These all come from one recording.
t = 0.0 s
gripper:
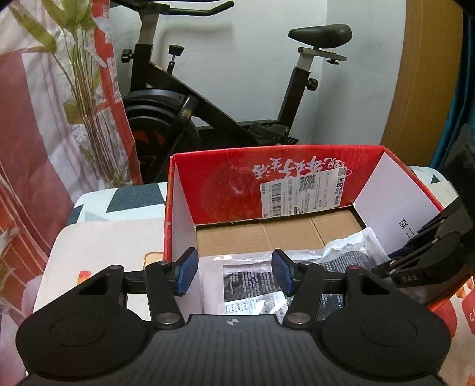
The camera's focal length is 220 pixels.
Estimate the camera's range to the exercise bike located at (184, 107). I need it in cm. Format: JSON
{"estimate_cm": 72.9}
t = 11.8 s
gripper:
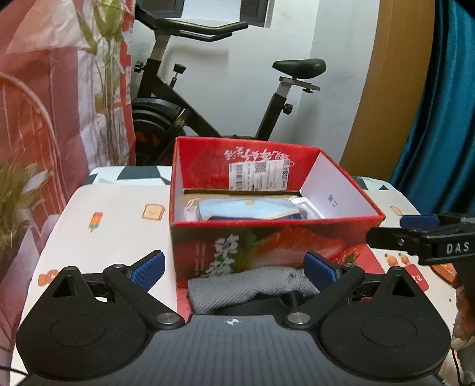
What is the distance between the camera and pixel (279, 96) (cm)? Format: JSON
{"estimate_cm": 92.1}
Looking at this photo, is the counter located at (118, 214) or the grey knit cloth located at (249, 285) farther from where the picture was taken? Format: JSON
{"estimate": "counter"}
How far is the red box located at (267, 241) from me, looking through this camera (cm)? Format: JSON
{"estimate_cm": 25.3}
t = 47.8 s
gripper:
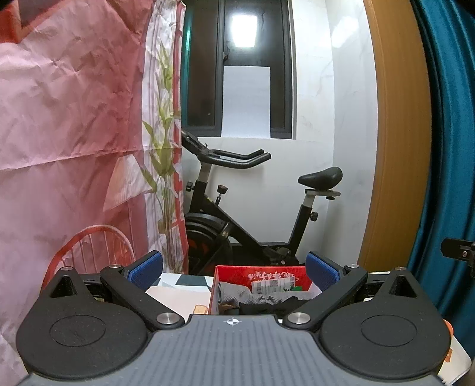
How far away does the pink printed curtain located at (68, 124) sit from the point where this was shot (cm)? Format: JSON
{"estimate_cm": 29.7}
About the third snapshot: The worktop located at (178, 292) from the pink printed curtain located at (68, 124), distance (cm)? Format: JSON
{"estimate_cm": 58.4}
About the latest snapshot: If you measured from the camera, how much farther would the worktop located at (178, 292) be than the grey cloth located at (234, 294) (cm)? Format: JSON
{"estimate_cm": 13.0}
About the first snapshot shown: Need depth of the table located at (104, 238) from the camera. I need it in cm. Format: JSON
{"estimate_cm": 30.6}
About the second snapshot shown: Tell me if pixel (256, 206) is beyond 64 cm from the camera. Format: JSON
{"estimate": false}
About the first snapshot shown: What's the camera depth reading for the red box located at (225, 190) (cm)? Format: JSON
{"estimate_cm": 27.5}
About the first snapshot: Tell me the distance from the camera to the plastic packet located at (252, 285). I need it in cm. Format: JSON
{"estimate_cm": 22.9}
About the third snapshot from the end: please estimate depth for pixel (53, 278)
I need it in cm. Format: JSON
{"estimate_cm": 24.0}
